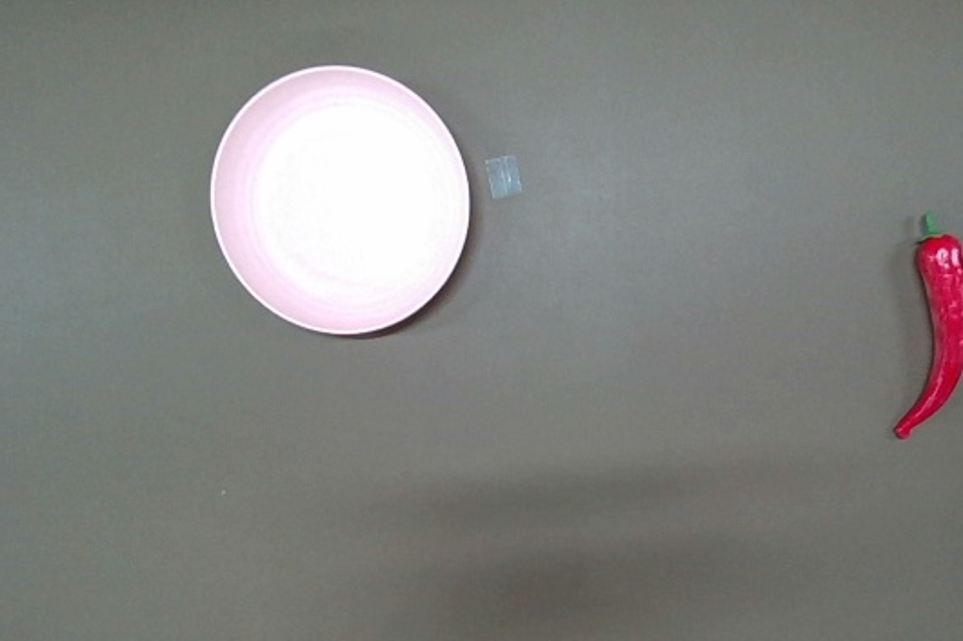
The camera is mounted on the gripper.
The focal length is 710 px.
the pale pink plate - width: 20 centimeters.
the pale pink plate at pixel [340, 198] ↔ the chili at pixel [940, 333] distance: 48 centimeters.
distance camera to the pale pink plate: 54 centimeters.
